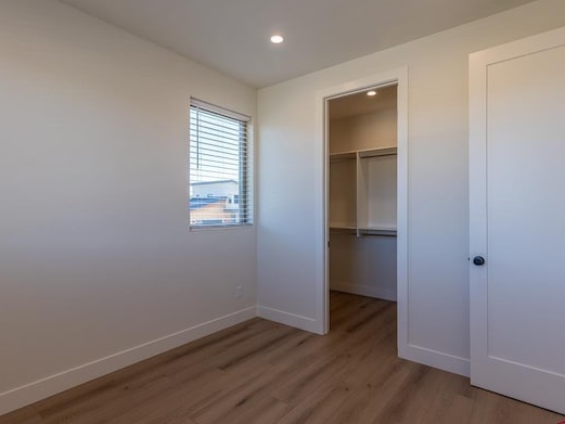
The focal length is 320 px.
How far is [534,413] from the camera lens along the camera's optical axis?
6.56ft

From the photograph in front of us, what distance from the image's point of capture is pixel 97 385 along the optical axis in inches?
94.5

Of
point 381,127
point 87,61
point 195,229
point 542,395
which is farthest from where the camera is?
point 381,127

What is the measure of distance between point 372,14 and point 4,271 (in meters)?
3.07

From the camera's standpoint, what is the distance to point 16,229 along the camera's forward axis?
6.93 feet

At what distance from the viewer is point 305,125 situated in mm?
3428

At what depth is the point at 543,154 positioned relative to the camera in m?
2.01

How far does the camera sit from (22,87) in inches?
83.3

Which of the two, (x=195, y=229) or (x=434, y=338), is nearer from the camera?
(x=434, y=338)

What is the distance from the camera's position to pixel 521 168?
6.86 ft

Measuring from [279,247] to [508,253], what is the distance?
7.24ft

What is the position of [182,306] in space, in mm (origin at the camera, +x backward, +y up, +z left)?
(-3107, -903, 956)

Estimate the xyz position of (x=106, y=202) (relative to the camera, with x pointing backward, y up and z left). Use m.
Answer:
(-2.54, 0.08, 1.38)

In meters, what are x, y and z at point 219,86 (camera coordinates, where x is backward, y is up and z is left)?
(-3.42, 1.36, 0.67)

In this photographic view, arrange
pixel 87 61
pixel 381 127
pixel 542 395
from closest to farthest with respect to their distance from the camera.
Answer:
pixel 542 395 → pixel 87 61 → pixel 381 127

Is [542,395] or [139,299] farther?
[139,299]

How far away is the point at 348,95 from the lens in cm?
317

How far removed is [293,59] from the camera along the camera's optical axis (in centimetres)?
306

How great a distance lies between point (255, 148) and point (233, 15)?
1.61 m

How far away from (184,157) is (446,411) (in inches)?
114

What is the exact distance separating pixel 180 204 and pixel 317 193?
1.37 m

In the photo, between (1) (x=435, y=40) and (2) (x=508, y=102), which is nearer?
(2) (x=508, y=102)

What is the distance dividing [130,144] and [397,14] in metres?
2.35
